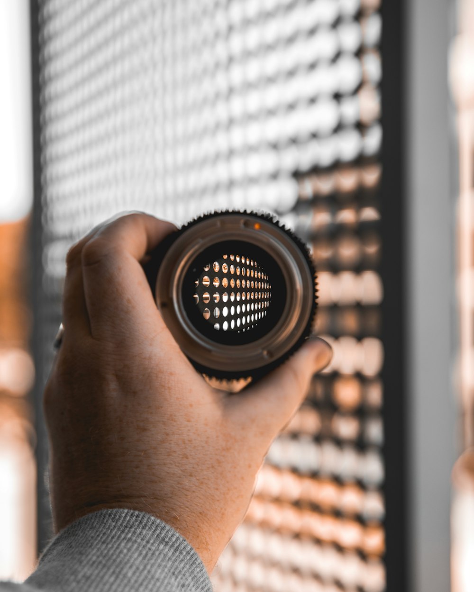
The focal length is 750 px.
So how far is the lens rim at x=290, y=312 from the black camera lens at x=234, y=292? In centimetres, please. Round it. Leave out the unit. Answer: 2
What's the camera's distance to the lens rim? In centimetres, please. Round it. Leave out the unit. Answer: 29
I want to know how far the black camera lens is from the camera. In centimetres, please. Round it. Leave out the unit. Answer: 28
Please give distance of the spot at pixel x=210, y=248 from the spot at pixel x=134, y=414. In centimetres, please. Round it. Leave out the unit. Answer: 7
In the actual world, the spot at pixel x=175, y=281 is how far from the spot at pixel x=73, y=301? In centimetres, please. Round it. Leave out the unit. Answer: 4
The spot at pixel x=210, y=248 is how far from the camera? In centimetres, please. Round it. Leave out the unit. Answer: 28
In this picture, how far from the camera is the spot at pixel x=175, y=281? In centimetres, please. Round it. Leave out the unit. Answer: 28
